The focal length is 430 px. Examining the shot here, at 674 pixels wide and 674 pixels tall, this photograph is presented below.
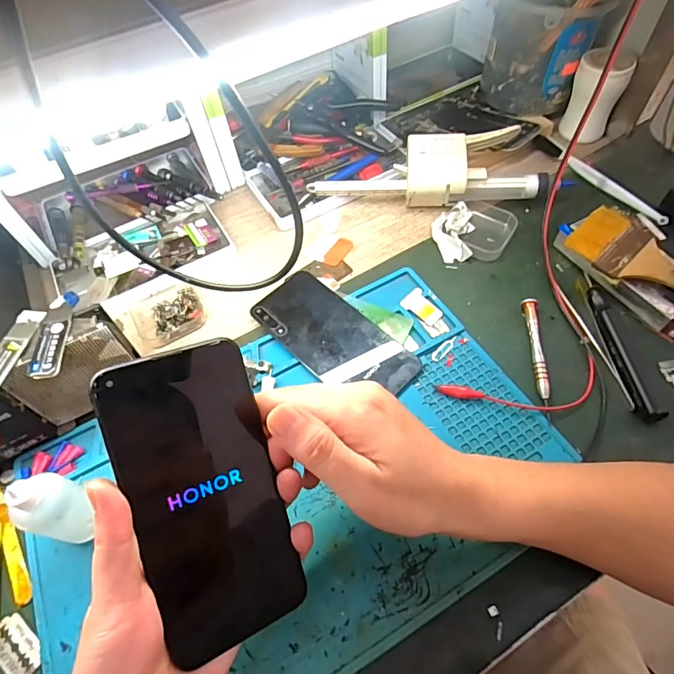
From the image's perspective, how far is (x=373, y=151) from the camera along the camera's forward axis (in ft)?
1.685

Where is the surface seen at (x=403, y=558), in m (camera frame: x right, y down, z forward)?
(0.045, 0.150, 0.295)

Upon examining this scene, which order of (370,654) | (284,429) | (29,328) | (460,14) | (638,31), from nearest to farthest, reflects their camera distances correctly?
(284,429) < (370,654) < (29,328) < (638,31) < (460,14)

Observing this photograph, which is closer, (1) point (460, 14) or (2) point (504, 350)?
(2) point (504, 350)

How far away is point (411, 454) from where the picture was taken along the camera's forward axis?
0.222 m

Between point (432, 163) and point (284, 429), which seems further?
point (432, 163)

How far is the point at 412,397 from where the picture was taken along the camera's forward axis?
1.174 feet

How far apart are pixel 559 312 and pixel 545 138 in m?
0.248

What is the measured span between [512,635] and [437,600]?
0.047 metres

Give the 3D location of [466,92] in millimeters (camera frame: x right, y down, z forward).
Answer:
(172, -324, 577)

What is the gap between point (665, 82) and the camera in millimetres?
461

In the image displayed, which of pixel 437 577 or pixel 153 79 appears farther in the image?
pixel 153 79

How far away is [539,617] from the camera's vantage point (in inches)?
10.68

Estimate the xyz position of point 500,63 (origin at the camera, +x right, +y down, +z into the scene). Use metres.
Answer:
(0.190, -0.318, 0.506)

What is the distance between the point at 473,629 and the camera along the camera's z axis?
271mm

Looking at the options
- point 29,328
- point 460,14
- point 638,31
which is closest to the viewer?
point 29,328

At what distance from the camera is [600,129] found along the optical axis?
516 millimetres

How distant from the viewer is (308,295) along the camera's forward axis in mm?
415

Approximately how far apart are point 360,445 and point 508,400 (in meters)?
0.181

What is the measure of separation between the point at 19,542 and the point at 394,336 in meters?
0.329

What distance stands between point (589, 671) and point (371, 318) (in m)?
0.420

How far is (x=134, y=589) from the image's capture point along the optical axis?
0.205 m

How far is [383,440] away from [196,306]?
0.272 m
